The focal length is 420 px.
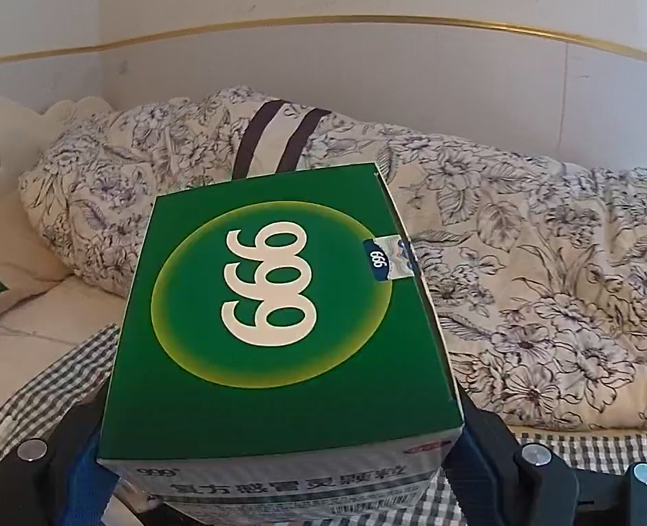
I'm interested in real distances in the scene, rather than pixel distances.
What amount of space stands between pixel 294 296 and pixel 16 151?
4.811 feet

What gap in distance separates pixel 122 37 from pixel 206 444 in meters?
1.836

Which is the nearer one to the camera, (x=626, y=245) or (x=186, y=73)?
(x=626, y=245)

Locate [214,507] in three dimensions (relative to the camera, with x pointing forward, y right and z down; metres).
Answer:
(0.099, -0.028, 0.066)

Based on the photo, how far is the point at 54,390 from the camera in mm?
553

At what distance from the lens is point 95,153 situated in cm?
88.9

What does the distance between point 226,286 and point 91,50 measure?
1854 mm

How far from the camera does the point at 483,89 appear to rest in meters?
1.108

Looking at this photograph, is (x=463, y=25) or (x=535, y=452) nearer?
(x=535, y=452)

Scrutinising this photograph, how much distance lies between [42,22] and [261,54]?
0.898 meters

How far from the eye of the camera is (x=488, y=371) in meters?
0.536

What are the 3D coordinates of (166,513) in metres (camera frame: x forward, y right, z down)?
(0.366, -0.157, 0.264)

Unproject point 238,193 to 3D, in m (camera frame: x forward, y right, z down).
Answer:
(0.126, -0.026, -0.021)

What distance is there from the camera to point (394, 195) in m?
0.837

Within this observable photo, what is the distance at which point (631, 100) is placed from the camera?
95.1cm

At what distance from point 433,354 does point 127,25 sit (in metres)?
1.827

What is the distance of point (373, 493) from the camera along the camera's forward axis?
0.097m

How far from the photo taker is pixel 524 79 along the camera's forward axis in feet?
3.456

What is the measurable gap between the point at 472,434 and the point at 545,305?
63.0 centimetres

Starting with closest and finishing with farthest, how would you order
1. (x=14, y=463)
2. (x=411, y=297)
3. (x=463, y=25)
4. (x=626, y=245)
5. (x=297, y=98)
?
(x=14, y=463), (x=411, y=297), (x=626, y=245), (x=463, y=25), (x=297, y=98)

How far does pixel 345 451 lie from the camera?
0.074 m

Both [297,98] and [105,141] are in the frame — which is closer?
[105,141]

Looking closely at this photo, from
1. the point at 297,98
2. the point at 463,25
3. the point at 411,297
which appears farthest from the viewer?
the point at 297,98
